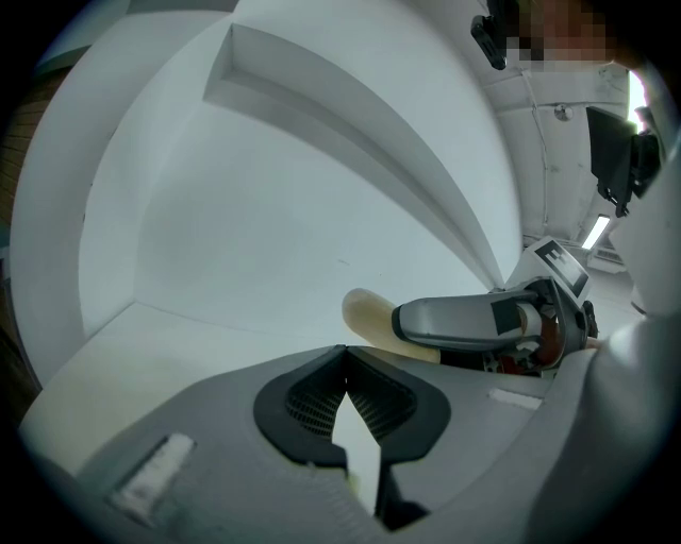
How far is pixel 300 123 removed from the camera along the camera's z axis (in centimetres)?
34.6

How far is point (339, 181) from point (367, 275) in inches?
12.76

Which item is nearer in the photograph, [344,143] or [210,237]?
[210,237]

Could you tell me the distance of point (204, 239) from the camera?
30.8 cm

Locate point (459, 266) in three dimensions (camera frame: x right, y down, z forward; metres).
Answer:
(0.788, -0.028, 0.938)

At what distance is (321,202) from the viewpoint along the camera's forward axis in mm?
429

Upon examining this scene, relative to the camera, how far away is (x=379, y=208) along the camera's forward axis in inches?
20.79

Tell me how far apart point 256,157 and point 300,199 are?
0.155m

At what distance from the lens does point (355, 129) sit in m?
0.420

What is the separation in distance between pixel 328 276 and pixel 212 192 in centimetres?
38.3

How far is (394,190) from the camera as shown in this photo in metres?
0.544

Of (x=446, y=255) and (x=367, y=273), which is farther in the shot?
(x=446, y=255)

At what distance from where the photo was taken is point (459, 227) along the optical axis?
0.815 meters

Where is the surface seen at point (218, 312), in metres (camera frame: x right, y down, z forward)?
(-0.320, 0.112, 0.353)

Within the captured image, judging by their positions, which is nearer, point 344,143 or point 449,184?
point 344,143

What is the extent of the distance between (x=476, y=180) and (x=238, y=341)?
43.25 inches

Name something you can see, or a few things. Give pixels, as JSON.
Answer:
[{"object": "soap", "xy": [371, 322]}]

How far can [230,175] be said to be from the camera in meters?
0.305
